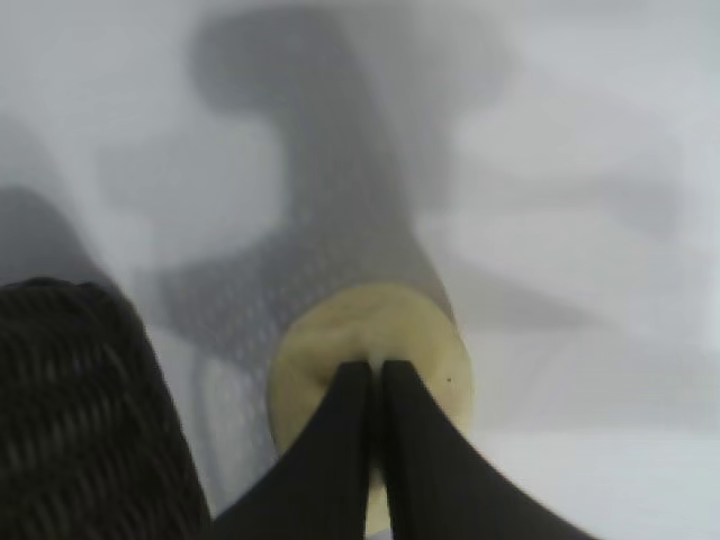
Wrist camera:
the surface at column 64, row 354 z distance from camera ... 17 cm.
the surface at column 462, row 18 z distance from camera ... 16 cm.
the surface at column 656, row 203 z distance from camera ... 15 cm.
